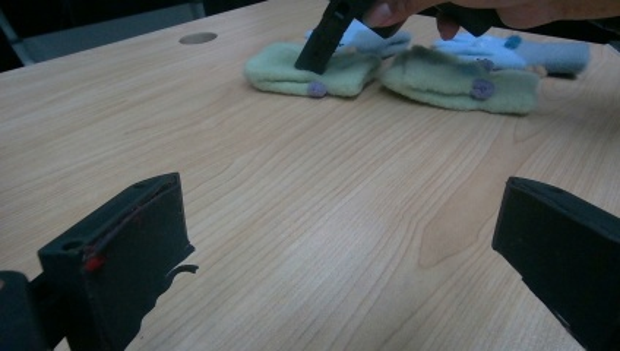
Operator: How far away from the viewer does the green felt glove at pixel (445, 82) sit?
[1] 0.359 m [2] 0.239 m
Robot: 2
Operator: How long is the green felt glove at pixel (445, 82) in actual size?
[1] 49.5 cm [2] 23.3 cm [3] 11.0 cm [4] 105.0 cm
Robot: 3
